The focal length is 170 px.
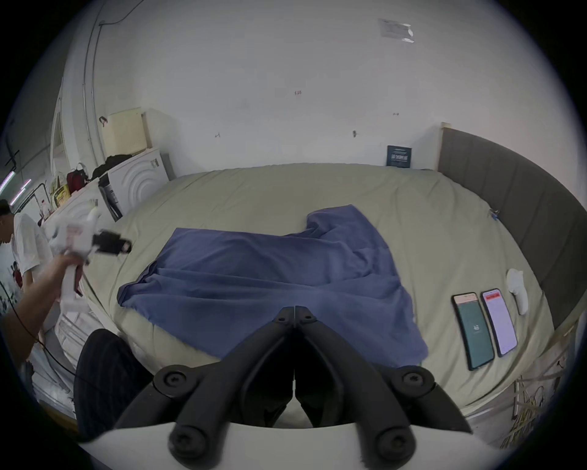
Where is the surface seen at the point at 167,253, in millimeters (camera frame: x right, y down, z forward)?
(-366, 52, 417)

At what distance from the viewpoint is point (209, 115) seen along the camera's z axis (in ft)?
3.261

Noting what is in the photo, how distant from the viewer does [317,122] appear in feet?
3.042

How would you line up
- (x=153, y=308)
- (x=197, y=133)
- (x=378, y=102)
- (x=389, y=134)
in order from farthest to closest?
1. (x=197, y=133)
2. (x=389, y=134)
3. (x=378, y=102)
4. (x=153, y=308)

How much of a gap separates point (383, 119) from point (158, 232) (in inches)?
51.60

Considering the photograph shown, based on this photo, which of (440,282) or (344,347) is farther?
(440,282)

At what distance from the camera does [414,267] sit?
313mm

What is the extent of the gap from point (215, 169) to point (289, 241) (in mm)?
1210

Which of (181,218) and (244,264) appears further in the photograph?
(181,218)

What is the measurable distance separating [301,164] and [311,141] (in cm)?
19.4

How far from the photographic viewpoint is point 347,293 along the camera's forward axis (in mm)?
275

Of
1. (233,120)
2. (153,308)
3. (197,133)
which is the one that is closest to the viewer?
(153,308)

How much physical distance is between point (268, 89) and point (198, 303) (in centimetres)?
119.0

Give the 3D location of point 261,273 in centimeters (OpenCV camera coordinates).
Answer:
(-6.3, 7.5, 33.1)

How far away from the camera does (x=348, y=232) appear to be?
0.401 meters

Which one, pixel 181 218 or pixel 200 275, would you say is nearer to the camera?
pixel 200 275

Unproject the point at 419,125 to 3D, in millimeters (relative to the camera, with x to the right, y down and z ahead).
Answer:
(795, -695, 756)

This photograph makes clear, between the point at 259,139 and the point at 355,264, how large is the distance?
1.084 metres

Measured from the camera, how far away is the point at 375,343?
0.203 meters

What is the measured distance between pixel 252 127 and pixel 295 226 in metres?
0.938

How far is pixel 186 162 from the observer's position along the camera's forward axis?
127.3 cm

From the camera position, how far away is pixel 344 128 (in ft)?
3.005

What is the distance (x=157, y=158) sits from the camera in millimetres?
1107
